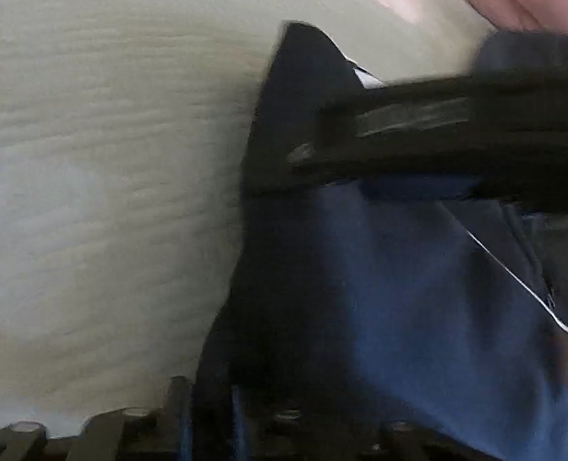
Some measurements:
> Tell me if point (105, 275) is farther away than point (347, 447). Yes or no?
Yes
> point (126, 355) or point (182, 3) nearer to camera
Point (126, 355)
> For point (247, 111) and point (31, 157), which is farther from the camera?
Point (247, 111)
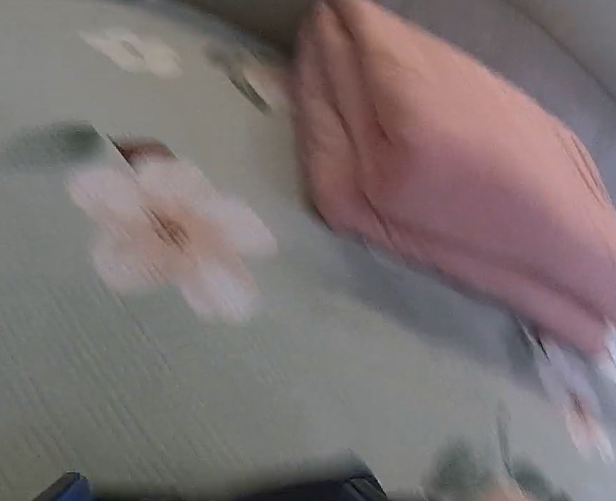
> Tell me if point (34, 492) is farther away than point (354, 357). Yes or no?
No
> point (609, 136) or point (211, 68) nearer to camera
Point (211, 68)
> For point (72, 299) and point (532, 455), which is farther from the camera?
Point (532, 455)
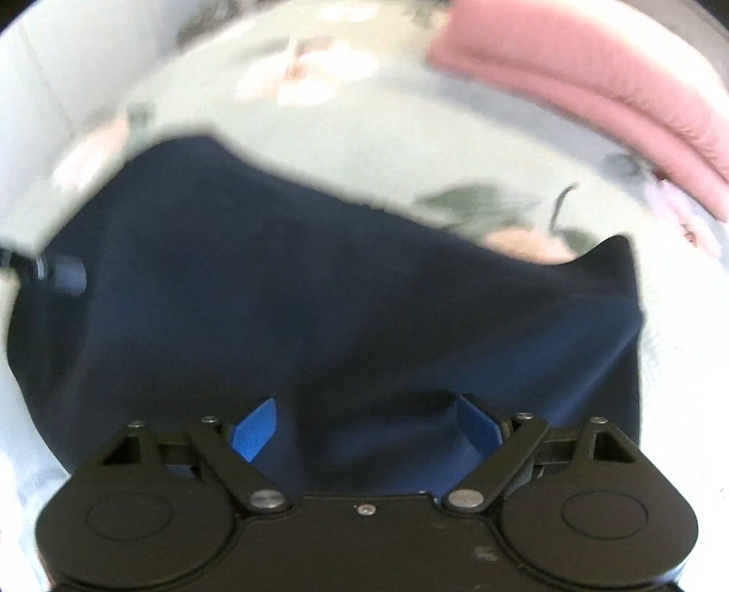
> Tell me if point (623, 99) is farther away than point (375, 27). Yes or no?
No
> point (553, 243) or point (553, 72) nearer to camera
Point (553, 243)
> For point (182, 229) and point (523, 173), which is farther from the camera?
Point (523, 173)
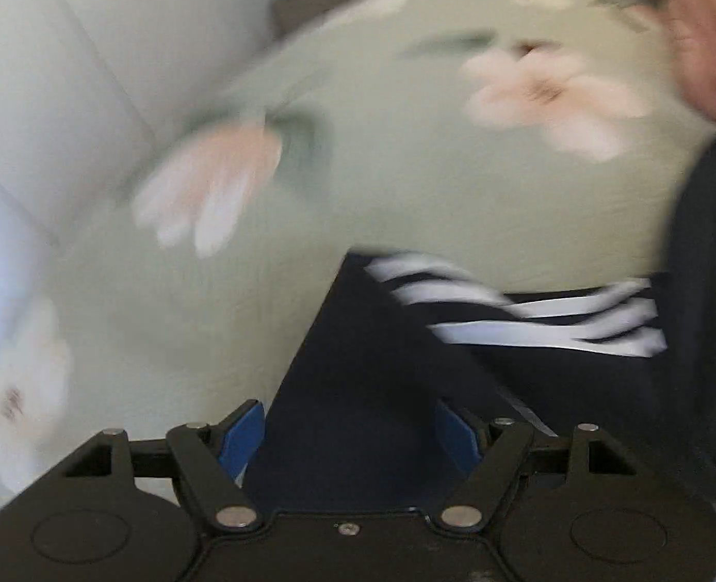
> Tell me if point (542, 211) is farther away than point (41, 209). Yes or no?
No
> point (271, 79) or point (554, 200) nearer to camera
Point (554, 200)
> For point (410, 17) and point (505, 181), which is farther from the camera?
Point (410, 17)
